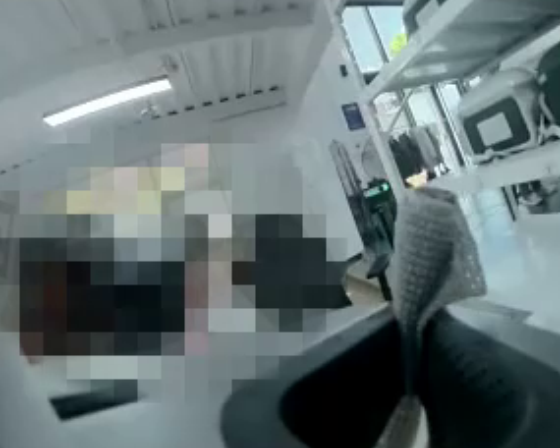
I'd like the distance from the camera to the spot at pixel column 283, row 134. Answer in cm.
421 centimeters.

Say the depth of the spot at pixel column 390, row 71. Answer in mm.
802 millimeters.

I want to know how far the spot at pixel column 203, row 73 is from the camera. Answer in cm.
328 centimeters.

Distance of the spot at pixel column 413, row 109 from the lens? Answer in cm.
452 centimeters.

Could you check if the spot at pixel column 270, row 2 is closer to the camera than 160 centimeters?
No.

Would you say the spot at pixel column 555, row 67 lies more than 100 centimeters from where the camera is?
No.

